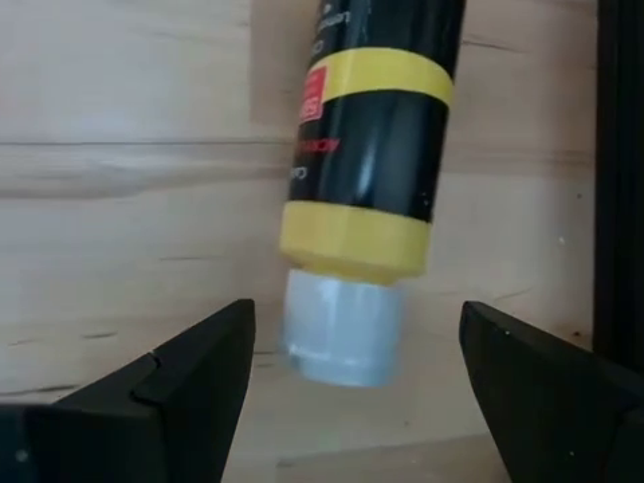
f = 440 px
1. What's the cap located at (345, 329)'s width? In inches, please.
Edge to edge, the cap located at (345, 329) spans 1.0 inches.
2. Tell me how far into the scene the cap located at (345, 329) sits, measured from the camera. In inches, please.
The cap located at (345, 329) sits 3.5 inches from the camera.
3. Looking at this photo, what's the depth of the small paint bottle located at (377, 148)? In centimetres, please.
Looking through the camera, the small paint bottle located at (377, 148) is about 8.6 centimetres away.
